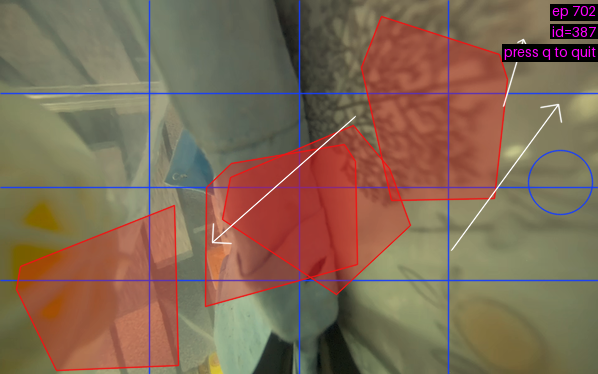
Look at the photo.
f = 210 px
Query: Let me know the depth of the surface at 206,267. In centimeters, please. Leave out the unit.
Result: 51.6
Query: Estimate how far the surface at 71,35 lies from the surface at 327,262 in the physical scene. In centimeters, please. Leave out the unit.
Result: 56.2
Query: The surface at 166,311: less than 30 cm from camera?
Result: No
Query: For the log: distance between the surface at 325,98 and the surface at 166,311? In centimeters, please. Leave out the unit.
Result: 60.8
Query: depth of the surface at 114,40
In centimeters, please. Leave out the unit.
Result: 38.9
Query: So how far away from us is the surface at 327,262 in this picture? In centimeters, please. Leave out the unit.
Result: 6.9
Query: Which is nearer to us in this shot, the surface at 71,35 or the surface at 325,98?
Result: surface at 325,98
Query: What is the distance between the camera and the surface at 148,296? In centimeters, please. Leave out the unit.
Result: 47.5
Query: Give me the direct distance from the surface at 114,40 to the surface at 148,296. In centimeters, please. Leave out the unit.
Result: 49.3
